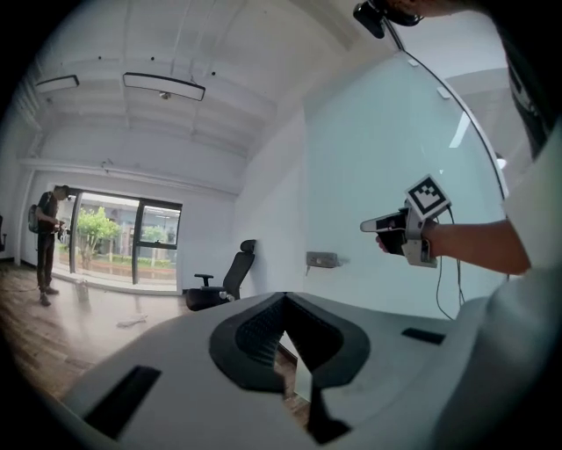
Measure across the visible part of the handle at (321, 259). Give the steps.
Actual size ≈ 17.4 cm
Endpoints: (305, 259), (339, 261)
Size in the image = √((339 - 305)² + (261 - 259)²) = 34 px
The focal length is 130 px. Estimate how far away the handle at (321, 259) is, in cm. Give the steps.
Depth = focal length · actual size / size in the image = 130 · 17.4 / 34 = 66.5 cm
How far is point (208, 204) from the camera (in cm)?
252.8
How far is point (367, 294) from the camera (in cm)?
46.2
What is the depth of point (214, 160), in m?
2.543
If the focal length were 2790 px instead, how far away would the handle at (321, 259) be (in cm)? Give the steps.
Depth = focal length · actual size / size in the image = 2790 · 17.4 / 34 = 1427.8 cm
